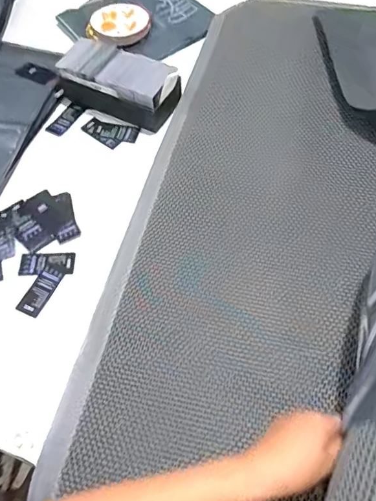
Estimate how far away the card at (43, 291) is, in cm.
71.4
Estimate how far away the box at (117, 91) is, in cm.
88.5
